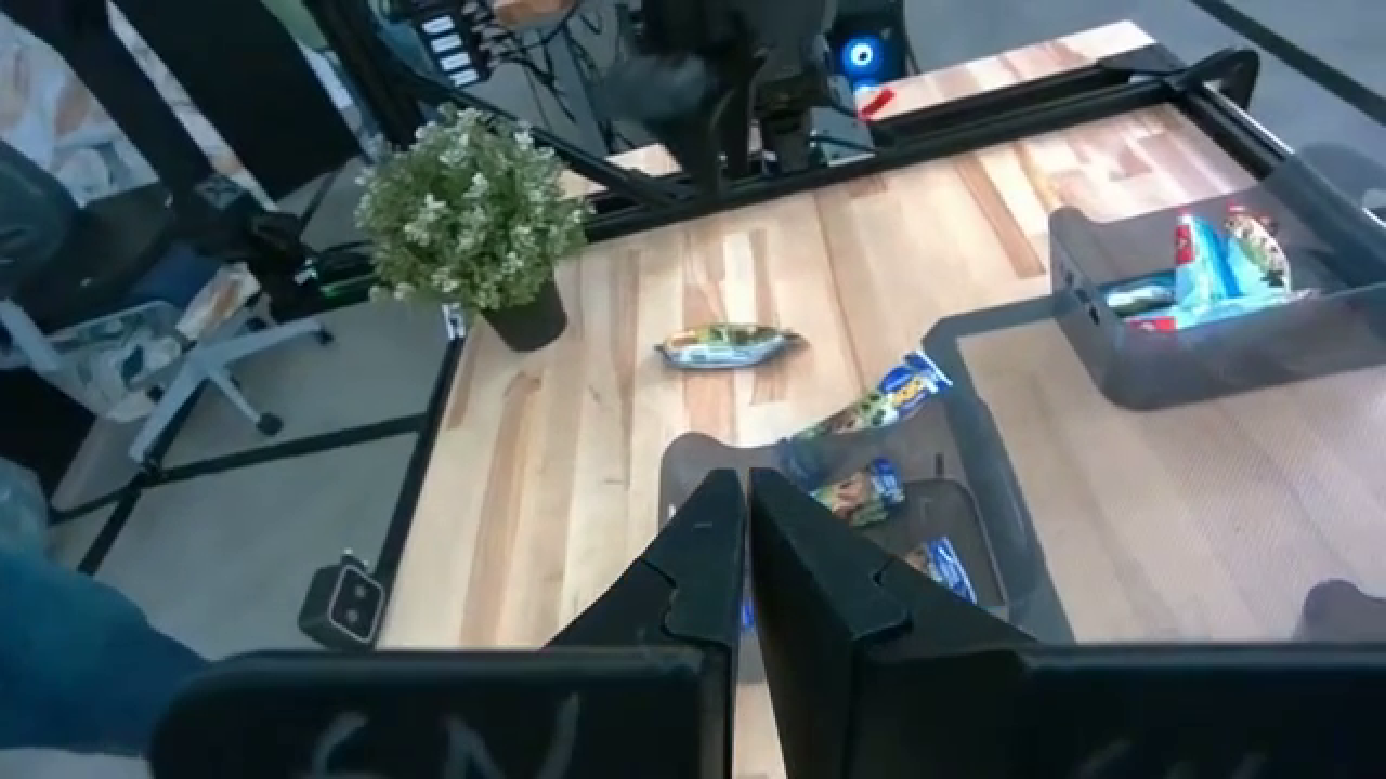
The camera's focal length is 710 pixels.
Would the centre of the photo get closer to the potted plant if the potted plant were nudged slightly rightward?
yes
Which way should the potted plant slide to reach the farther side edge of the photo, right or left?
right
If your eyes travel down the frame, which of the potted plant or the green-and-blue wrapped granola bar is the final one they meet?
the green-and-blue wrapped granola bar
